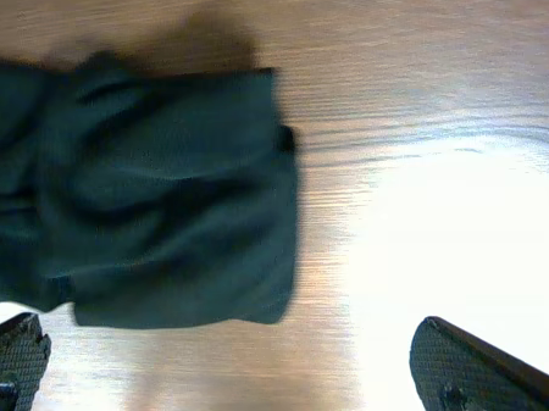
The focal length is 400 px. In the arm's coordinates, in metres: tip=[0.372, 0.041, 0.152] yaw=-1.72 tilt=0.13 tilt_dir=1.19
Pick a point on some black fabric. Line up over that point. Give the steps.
Black fabric: pixel (87, 187)
Going straight down, the gripper lands at: (260, 162)
Offset right in the picture ≈ -0.097 m
Offset up in the picture ≈ -0.018 m
Picture right, in the arm's axes = (cos(yaw), sin(yaw)) = (cos(-1.72), sin(-1.72)) = (-0.149, -0.989)
Picture up, in the arm's axes = (-sin(yaw), cos(yaw)) = (0.989, -0.149)
Move = offset right × picture right + offset up × picture up = -0.097 × (-0.149, -0.989) + (-0.018) × (0.989, -0.149) = (-0.003, 0.099) m
Goal = tip + move = (0.372, 0.041) + (-0.003, 0.099) = (0.369, 0.140) m
Length of the move = √((-0.003)² + 0.099²) = 0.099 m
Lined up already (within 0.02 m)? 0.099 ≥ 0.02, so no
